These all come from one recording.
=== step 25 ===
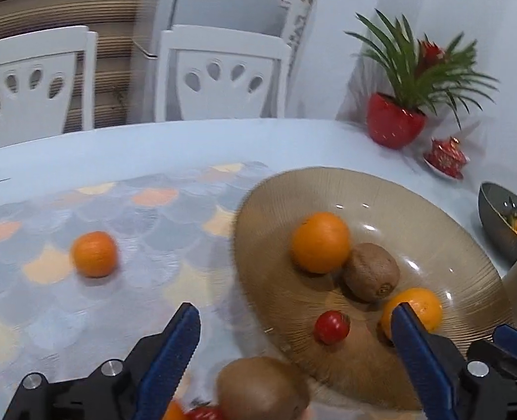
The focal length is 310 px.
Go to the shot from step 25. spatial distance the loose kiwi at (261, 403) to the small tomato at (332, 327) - 0.10 meters
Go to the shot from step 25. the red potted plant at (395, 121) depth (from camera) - 0.64 meters
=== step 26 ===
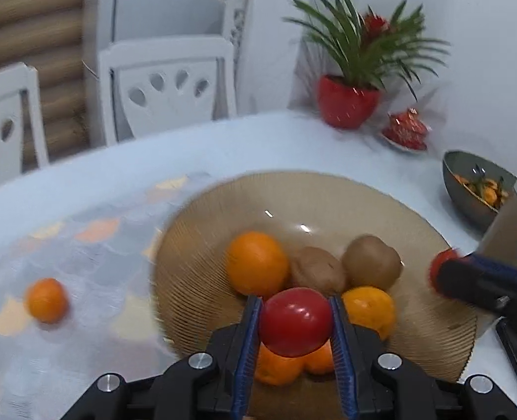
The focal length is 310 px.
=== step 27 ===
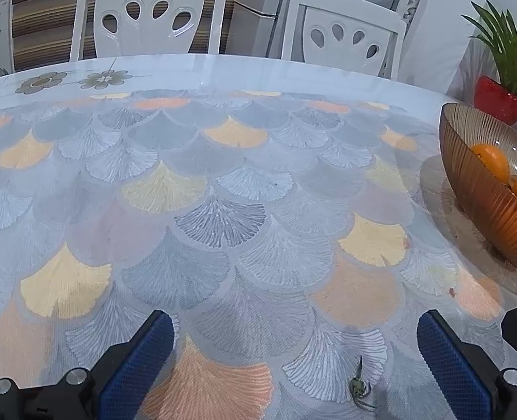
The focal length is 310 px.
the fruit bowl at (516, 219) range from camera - 0.15 meters
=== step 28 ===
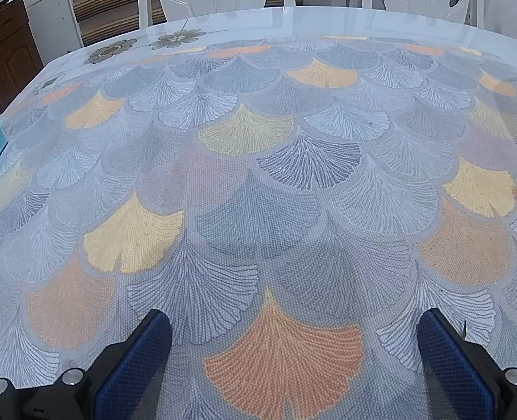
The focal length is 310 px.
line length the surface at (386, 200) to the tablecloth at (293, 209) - 0.05 meters
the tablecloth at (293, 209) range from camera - 0.14 meters
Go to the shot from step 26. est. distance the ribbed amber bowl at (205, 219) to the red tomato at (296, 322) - 0.20 meters
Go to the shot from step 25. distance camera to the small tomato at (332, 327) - 0.22 meters
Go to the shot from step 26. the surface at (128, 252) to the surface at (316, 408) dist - 0.24 meters
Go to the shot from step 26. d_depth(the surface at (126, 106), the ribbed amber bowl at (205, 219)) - 0.39 meters
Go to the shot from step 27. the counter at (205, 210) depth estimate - 0.19 meters
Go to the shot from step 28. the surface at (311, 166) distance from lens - 0.16 meters
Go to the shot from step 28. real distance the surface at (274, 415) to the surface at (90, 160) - 0.19 meters
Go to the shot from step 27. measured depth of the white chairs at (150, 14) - 0.58 meters
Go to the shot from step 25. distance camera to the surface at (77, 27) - 0.51 meters
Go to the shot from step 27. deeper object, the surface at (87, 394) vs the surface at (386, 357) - The surface at (386, 357)
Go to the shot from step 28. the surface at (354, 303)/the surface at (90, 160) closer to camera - The surface at (354, 303)
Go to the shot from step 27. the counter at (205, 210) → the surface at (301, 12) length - 0.70 meters
